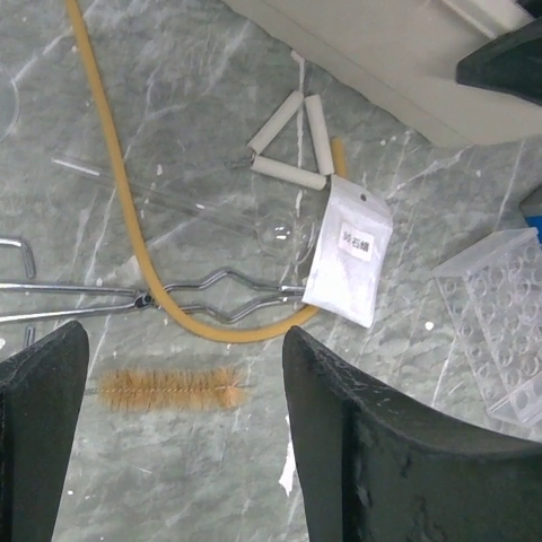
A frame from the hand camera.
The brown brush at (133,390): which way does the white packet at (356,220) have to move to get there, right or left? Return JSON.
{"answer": "left"}
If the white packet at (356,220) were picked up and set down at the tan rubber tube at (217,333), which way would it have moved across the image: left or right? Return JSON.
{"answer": "left"}
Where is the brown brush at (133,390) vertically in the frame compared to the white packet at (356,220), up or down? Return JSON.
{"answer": "down"}
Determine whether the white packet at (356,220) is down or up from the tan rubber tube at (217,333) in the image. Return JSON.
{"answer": "up"}
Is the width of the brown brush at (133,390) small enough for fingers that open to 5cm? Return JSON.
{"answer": true}
